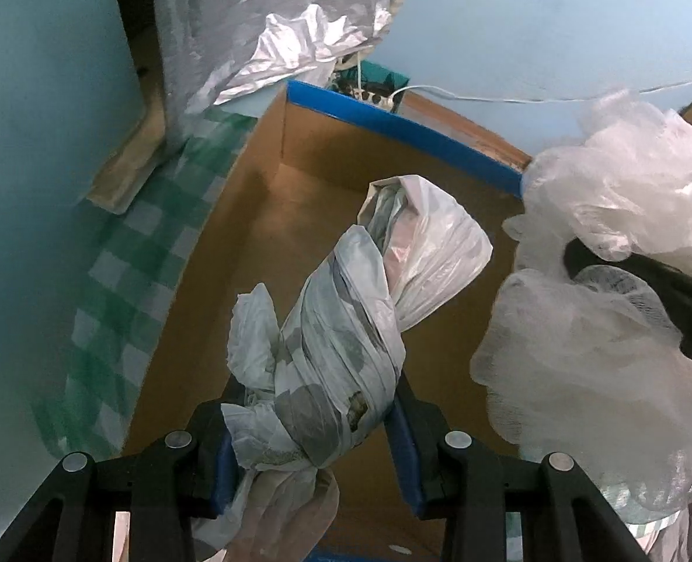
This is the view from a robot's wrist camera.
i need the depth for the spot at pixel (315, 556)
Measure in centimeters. Roughly 15.8 centimeters from the viewpoint.
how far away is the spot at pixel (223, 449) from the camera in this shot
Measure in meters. Close to 0.076 meters.
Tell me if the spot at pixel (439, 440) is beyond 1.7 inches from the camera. Yes.
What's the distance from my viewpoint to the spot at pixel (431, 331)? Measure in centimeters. Estimated at 31.8 centimeters.
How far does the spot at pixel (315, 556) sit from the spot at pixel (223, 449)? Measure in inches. 5.6 inches or so.
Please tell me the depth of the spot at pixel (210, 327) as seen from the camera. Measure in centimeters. It's roughly 27.1 centimeters from the lens.
